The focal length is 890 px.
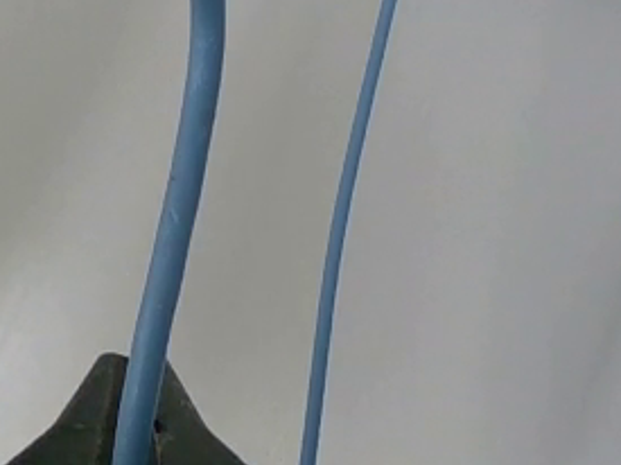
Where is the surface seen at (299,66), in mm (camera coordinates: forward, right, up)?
(517, -8, 95)

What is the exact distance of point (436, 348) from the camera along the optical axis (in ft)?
1.54

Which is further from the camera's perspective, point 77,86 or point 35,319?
point 77,86

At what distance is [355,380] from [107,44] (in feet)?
0.82

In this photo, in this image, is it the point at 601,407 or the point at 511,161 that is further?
the point at 511,161

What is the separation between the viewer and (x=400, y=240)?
0.48 meters

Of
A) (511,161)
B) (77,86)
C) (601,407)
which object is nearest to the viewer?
(601,407)

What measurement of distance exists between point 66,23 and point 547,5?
0.28 meters

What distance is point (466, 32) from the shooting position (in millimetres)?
511

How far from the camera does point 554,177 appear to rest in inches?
19.14

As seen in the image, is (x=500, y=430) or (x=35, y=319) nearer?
(x=500, y=430)

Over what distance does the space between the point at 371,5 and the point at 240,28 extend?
0.08 m

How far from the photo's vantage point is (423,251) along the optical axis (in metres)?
0.48

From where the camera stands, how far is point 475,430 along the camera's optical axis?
458mm

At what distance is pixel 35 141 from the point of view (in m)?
0.52

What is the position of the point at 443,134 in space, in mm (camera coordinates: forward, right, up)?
(498, 70, 53)

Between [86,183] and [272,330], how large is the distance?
0.14 meters

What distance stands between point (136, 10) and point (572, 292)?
0.972 feet

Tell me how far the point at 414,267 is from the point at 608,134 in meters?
0.12

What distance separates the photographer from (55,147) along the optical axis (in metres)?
0.52

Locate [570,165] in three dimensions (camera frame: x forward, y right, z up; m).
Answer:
(0.487, 0.132, 0.034)

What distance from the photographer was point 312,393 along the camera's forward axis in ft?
1.54

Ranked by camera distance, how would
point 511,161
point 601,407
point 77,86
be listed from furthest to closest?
point 77,86 → point 511,161 → point 601,407
